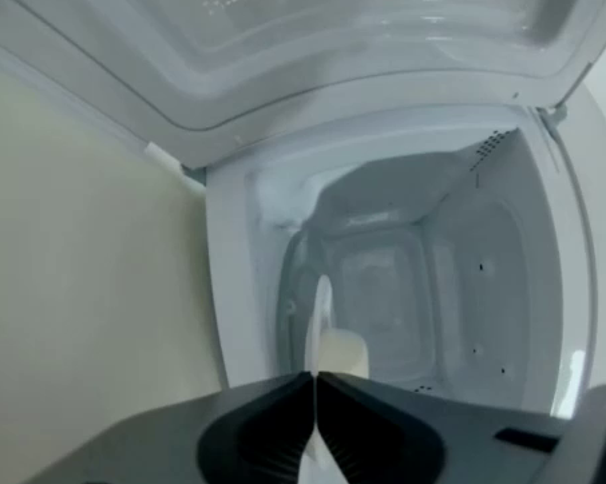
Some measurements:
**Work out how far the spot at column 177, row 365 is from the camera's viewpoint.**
approx. 9.5 cm

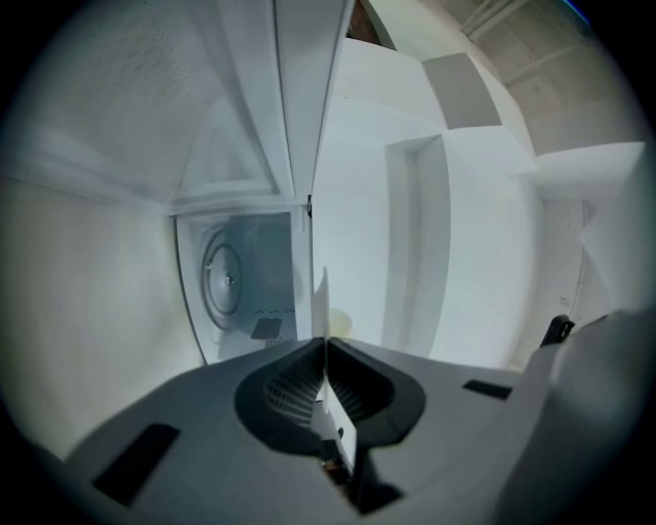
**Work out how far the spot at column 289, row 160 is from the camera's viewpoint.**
approx. 10.4 cm

